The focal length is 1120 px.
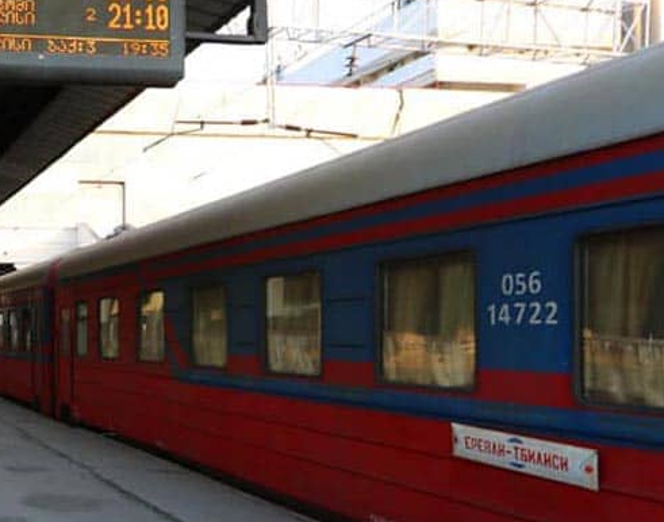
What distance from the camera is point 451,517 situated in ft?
20.2

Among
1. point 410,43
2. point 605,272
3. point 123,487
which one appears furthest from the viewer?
point 410,43

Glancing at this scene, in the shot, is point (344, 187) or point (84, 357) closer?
point (344, 187)

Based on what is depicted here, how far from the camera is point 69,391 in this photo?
16083 millimetres

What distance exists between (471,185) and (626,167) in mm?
1223

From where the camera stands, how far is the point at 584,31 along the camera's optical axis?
32910mm

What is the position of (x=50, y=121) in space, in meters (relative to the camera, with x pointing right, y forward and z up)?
(-4.19, 16.66, 2.09)

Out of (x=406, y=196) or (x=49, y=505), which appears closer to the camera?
(x=406, y=196)

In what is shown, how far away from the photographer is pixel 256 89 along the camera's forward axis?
3050 cm

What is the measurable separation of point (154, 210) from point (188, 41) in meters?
28.1

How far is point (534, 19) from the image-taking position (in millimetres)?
28091

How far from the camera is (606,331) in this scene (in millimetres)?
5099

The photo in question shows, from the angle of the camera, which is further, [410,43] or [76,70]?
[410,43]

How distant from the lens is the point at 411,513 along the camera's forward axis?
6596 millimetres

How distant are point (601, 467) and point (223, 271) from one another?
514 centimetres

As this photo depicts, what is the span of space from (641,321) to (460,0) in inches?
1046

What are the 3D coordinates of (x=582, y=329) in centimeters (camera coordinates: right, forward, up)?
(117, 523, -32)

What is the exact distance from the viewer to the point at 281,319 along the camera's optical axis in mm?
8477

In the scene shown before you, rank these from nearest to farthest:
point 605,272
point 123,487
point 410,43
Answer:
point 605,272, point 123,487, point 410,43

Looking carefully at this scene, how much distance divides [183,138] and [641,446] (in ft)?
99.3

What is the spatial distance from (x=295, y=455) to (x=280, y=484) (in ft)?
1.53

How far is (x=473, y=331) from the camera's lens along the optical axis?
6.02 metres

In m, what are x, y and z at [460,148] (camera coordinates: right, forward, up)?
(0.71, 6.21, 0.62)
